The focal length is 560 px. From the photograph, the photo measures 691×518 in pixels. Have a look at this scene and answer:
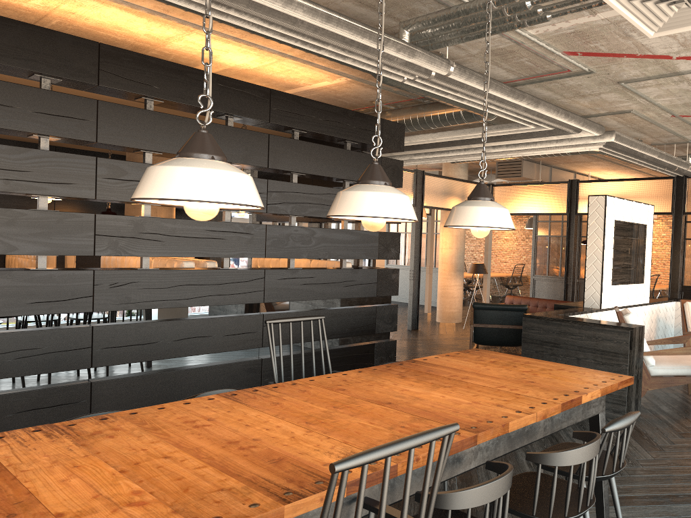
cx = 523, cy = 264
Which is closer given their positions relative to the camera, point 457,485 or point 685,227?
point 457,485

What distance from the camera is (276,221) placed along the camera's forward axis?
6.94 metres

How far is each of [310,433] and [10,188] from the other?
3061 mm

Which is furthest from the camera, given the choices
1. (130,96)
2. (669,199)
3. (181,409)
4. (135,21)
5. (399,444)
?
(669,199)

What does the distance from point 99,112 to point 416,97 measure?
3036 millimetres

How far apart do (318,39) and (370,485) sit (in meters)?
2.85

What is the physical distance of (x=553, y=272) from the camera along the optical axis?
38.0 feet

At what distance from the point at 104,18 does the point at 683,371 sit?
564 centimetres

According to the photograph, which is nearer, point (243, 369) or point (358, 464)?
point (358, 464)

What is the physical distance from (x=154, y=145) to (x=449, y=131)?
305 centimetres

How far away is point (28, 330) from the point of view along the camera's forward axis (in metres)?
3.58

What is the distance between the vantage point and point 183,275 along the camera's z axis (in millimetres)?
4298

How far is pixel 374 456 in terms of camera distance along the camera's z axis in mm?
1158

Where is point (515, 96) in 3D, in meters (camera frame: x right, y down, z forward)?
(-0.07, -1.40, 4.67)

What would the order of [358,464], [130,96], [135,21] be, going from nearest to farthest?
[358,464] → [130,96] → [135,21]

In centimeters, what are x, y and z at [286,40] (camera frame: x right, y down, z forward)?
(-151, -142, 355)

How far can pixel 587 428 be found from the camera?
15.2ft

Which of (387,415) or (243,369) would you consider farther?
(243,369)

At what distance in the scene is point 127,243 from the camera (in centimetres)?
399

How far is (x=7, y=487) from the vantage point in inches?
57.2

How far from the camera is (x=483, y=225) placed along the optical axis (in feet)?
8.69

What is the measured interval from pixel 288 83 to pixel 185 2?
115 inches

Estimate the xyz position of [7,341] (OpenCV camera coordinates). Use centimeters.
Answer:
(-321, 48, 350)
